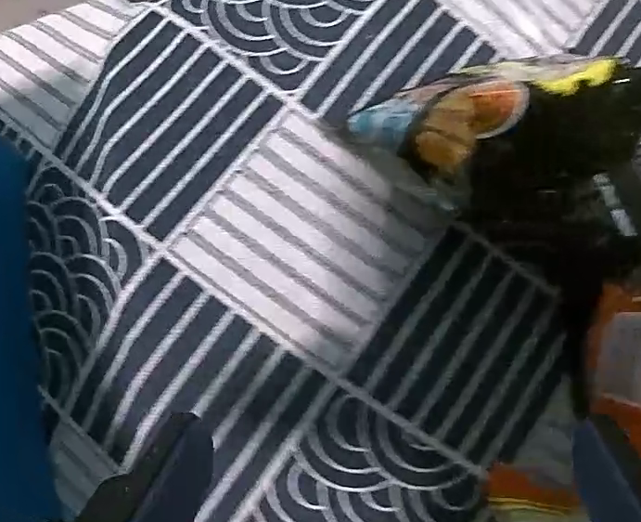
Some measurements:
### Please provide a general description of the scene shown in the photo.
A dark and white fabric with a geometric pattern of stripes and overlapping arcs fills most of the view. A shiny, dark package with a colourful printed section lies on it at the upper right, with orange items below it at the right edge. A blue object is partly visible at the left edge, and the tips of a gripper appear at the bottom.

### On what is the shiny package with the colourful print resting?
On the patterned fabric

### Estimate the distance that separates the surface at [283, 490] and the point near [450, 125]. Give it in inches.
Around 5.0in.

### Checking: how far is the point near [450, 125] from my camera right now, in inches?
Around 5.8in.

### How far is the surface at [403, 88] from me, looking through this camera, in inches?
Around 8.3in.

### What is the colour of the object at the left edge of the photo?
Blue

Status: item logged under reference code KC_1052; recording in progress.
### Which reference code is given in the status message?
KC_1052

